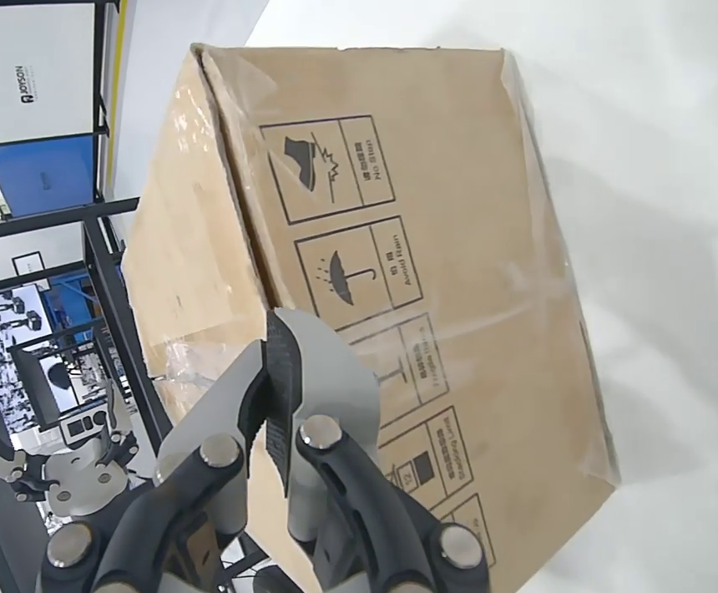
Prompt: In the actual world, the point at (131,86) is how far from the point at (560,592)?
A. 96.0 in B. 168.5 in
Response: A.

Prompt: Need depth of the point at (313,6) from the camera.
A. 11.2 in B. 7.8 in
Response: A.

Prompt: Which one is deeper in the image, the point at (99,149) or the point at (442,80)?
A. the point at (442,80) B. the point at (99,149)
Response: B.

